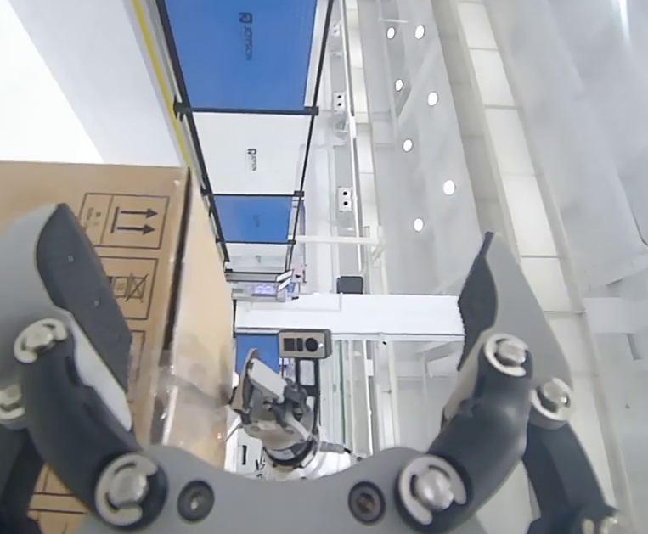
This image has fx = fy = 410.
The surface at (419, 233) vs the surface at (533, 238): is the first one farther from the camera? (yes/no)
yes
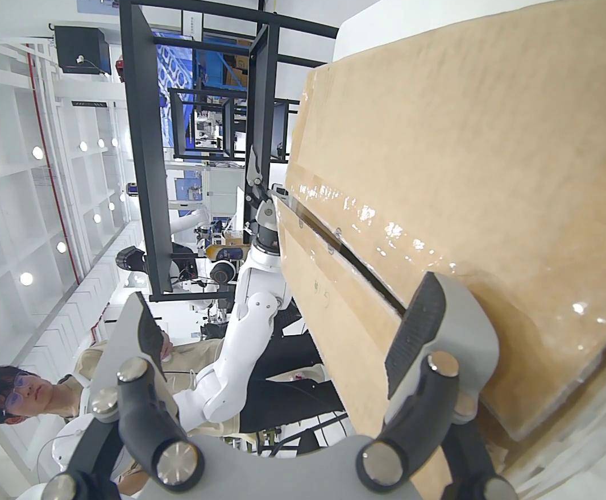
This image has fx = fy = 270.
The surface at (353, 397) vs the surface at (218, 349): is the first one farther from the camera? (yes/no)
no
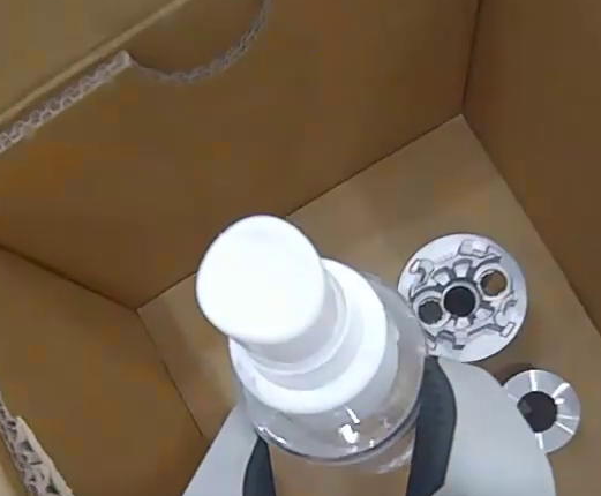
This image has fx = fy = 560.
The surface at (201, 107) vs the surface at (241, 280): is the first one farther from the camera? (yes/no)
yes
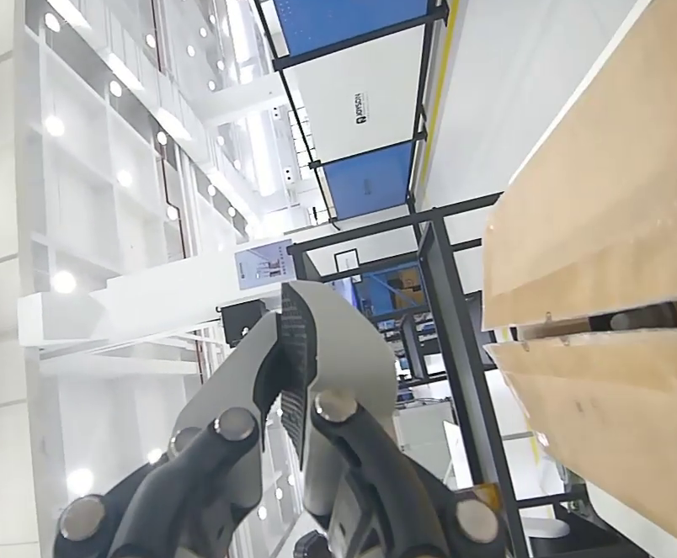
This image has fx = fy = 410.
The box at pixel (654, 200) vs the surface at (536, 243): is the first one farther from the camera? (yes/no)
no
